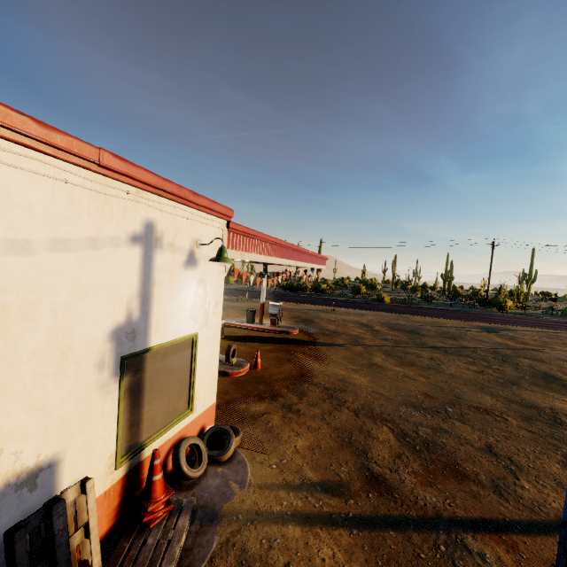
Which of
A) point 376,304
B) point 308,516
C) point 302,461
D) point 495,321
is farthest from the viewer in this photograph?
point 376,304

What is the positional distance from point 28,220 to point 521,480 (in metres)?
8.97

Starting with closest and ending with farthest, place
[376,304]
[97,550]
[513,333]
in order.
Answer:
[97,550] < [513,333] < [376,304]

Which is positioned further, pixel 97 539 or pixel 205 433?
pixel 205 433

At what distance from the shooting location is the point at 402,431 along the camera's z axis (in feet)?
23.6

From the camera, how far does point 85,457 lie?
3439mm

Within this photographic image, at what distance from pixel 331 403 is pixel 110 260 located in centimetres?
718

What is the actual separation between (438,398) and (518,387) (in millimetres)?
3876

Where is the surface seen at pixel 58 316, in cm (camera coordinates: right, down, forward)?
(-237, 35, 299)

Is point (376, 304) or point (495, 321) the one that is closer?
point (495, 321)

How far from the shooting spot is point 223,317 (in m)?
19.1

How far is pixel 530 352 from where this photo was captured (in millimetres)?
15148

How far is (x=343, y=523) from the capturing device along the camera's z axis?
174 inches

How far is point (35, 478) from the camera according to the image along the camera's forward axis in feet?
9.60

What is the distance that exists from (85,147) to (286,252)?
7732 millimetres

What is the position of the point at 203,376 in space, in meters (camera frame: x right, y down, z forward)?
(-1.64, 1.89, 5.78)

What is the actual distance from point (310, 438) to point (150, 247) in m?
5.41

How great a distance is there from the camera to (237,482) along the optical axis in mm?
5086

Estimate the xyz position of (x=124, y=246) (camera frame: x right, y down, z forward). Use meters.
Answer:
(-2.07, -0.48, 3.68)

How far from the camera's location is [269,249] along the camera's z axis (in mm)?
8742

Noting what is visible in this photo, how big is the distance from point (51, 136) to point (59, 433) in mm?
3082

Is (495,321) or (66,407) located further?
(495,321)

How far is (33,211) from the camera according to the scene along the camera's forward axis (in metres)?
2.68
